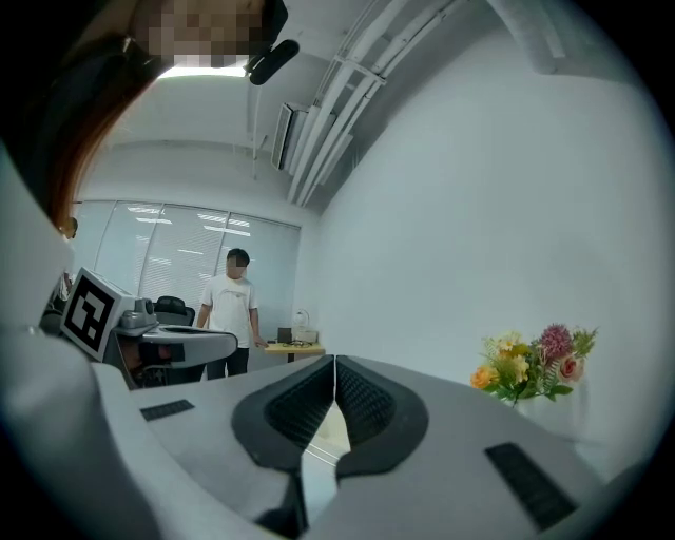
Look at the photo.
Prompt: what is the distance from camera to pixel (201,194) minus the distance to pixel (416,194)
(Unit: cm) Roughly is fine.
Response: 101 cm

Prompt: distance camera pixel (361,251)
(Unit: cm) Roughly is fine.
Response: 122 cm

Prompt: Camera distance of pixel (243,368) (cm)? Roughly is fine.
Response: 124 cm

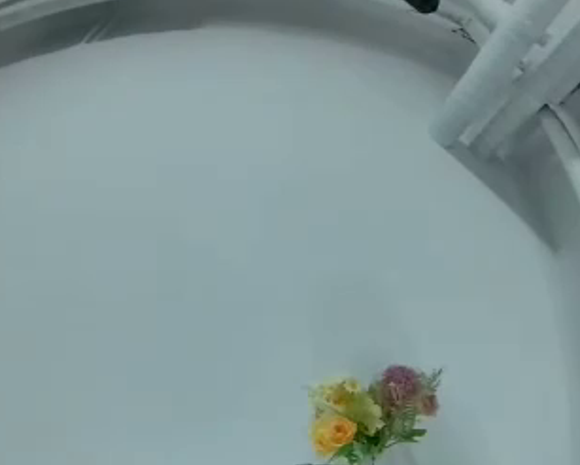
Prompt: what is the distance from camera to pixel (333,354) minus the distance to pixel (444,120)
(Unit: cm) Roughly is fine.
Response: -45 cm

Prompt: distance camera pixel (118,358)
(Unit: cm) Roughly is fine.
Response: 56 cm

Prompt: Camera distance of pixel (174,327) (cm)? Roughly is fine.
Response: 61 cm

